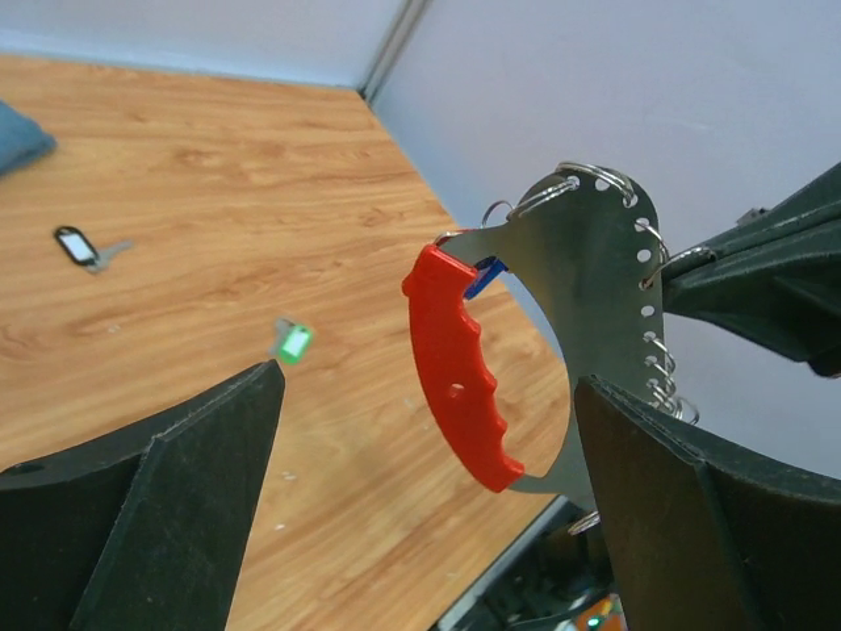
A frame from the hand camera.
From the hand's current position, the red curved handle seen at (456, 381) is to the right.
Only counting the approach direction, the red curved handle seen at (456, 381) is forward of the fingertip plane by 22 millimetres.
